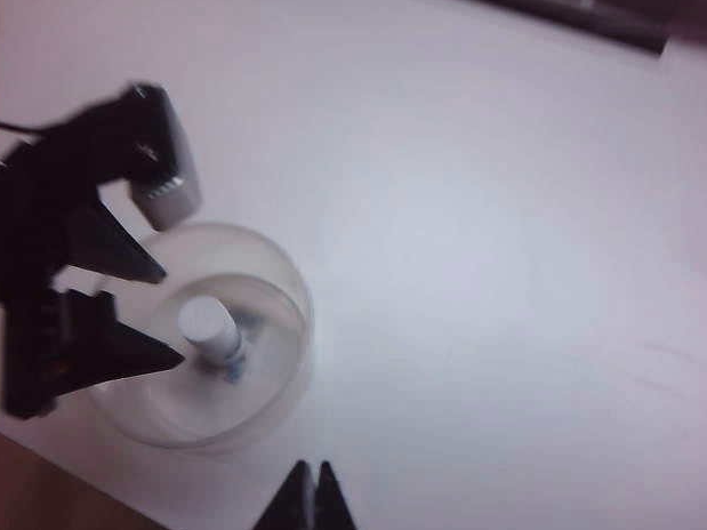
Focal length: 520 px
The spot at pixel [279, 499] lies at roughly 0.08 meters from the camera.
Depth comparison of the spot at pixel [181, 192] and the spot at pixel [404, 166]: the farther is the spot at pixel [404, 166].
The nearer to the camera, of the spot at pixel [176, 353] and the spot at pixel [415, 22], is the spot at pixel [176, 353].
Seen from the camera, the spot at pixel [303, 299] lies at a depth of 0.43 meters.
